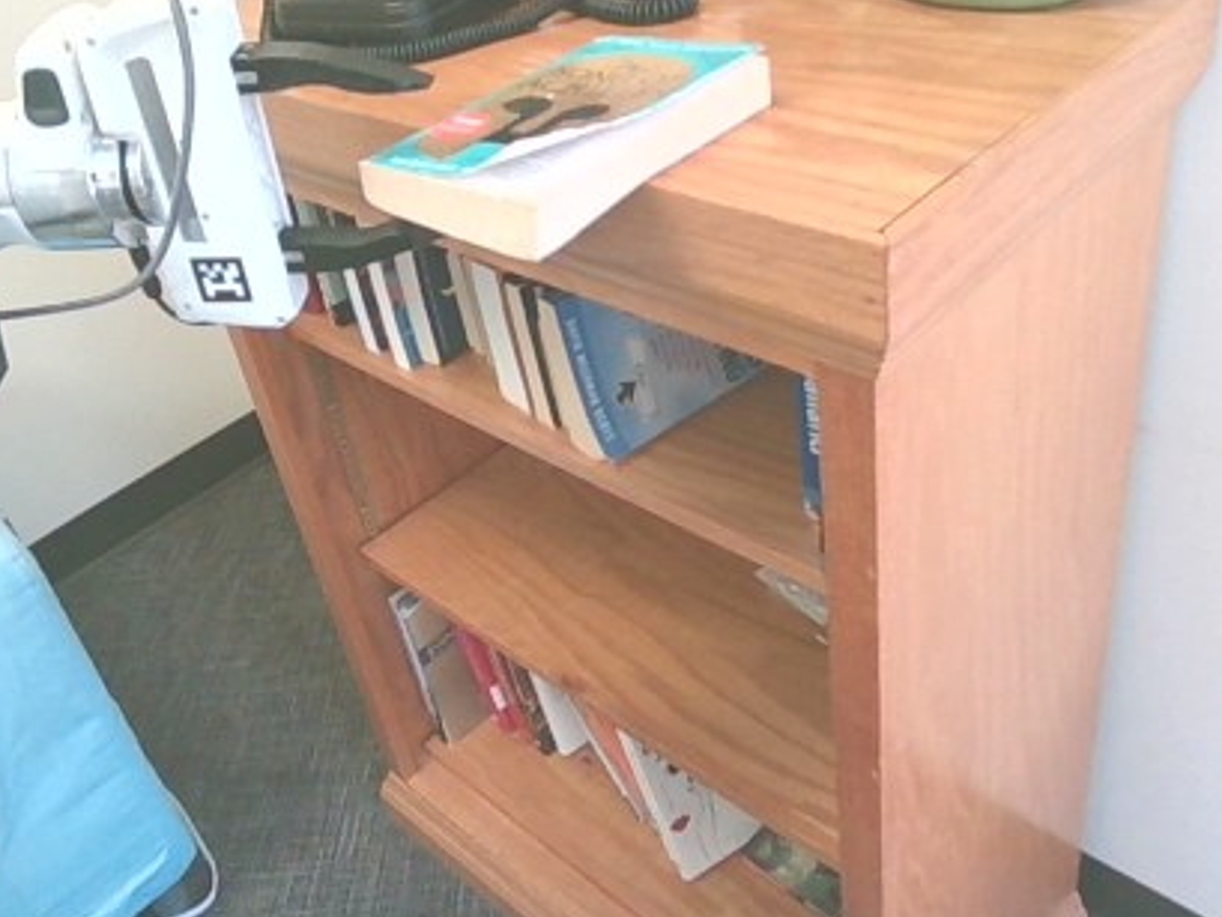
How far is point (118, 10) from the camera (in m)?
0.576
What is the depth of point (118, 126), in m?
0.611
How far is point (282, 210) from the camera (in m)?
0.676
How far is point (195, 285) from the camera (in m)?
0.680
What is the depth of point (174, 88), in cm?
60.1
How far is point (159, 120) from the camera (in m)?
0.617
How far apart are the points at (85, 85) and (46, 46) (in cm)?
2.5
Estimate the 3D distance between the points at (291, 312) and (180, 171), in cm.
10.1
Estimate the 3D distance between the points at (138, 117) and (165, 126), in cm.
1.4
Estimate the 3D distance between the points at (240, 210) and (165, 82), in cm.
7.8
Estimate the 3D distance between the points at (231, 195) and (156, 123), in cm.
5.2
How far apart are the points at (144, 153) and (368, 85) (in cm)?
13.1
